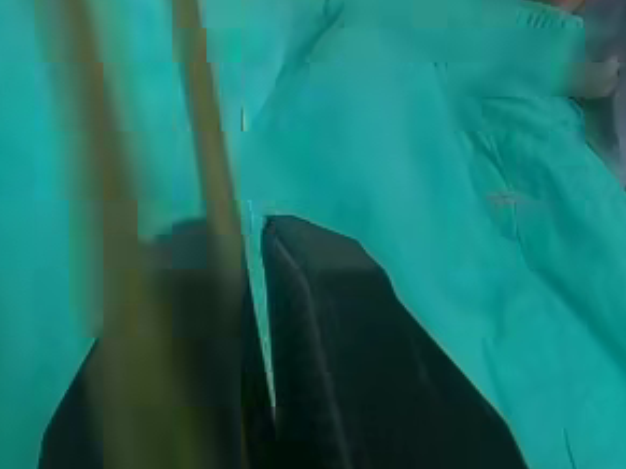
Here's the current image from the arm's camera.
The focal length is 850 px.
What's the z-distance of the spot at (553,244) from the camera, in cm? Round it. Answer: approximately 20cm
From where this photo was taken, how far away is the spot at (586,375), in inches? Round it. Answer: approximately 8in
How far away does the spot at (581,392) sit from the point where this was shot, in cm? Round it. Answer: approximately 20cm
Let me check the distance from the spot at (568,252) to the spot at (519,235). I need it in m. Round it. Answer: approximately 0.01m
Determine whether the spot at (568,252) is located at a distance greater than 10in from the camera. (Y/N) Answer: N
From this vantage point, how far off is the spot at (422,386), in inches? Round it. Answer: approximately 3in
